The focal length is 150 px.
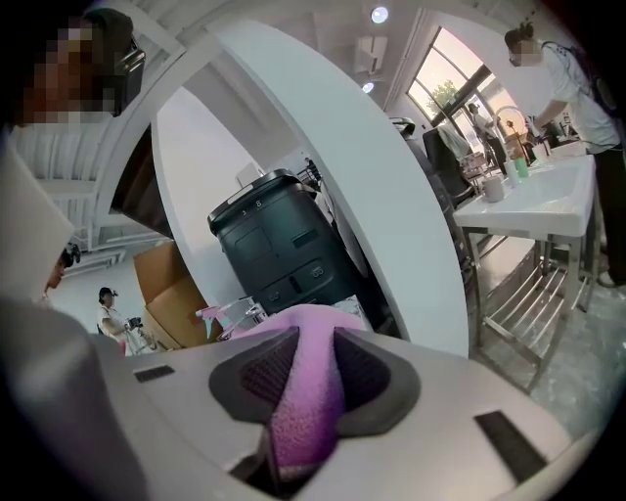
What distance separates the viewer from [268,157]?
166.76 inches

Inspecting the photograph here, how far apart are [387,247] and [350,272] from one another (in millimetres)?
377

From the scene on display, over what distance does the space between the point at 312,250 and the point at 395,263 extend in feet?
1.220

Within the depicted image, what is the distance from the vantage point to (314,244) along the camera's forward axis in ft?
2.082

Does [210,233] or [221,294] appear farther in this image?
[210,233]

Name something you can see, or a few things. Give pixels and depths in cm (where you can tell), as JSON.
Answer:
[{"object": "black bin", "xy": [285, 245], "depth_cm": 62.2}, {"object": "cloth", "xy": [305, 401]}]

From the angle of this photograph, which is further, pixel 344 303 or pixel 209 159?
pixel 209 159

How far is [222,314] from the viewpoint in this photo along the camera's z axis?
327 millimetres

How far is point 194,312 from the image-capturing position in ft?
2.213

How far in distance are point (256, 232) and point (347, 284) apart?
469 millimetres

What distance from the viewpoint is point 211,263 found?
0.743 metres

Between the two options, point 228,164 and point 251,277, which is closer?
point 251,277

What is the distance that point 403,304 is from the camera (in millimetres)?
335

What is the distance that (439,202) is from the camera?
1.961ft

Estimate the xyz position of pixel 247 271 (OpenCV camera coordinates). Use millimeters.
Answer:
(-309, 78, 641)

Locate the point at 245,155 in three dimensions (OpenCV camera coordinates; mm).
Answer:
(-1297, -1834, 2274)

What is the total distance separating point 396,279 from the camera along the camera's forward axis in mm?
327

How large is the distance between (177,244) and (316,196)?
81.9 cm
